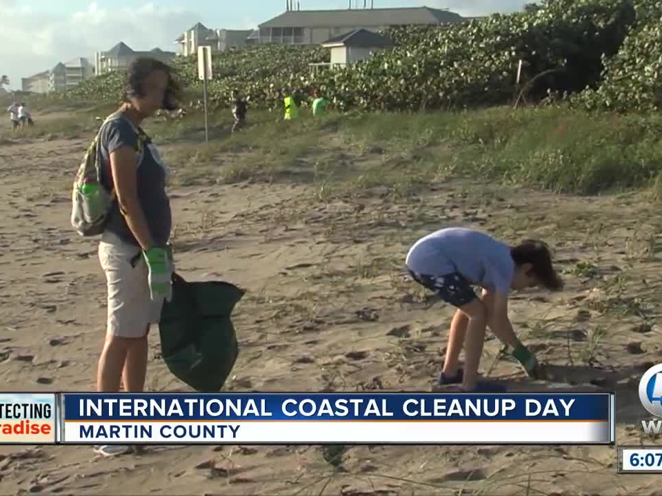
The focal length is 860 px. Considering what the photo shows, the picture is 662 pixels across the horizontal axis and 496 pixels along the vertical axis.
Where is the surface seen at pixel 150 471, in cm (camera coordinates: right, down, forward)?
(-75, 93, 360)

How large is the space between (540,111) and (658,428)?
1038 cm

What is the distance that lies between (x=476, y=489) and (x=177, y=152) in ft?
47.3

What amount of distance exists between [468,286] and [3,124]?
34834mm

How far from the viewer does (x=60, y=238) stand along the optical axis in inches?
389

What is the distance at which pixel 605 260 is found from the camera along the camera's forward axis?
638 cm

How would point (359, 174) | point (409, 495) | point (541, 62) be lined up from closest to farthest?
point (409, 495) → point (359, 174) → point (541, 62)

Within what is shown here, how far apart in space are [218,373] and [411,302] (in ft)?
7.16

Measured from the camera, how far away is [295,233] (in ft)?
27.7

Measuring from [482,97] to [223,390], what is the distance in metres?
15.5

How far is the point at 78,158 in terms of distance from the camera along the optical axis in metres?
19.3

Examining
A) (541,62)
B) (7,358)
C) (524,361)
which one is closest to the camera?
(524,361)

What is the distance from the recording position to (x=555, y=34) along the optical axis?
19.5 m

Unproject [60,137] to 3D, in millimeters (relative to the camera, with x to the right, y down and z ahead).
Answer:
(-7505, -3070, 23961)

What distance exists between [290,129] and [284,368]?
43.0 feet

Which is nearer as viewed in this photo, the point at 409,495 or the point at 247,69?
the point at 409,495

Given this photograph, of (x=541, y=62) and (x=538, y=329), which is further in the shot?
(x=541, y=62)

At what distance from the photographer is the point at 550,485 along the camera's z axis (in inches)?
123

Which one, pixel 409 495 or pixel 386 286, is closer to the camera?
pixel 409 495

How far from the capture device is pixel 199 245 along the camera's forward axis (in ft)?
28.1

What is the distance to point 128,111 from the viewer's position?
11.7 feet

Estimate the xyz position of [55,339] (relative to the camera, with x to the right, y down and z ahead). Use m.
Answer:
(-1.87, 0.62, 5.86)

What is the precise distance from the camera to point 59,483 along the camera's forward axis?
3.60 meters
